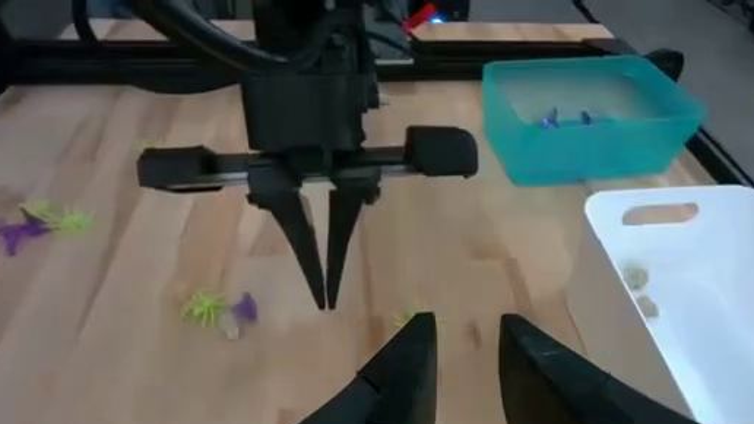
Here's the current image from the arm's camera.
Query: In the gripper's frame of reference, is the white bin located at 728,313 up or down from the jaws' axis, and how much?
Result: down 0.101 metres
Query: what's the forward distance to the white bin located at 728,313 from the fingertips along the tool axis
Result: 0.213 metres
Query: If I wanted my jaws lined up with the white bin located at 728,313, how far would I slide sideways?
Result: right 0.205 metres
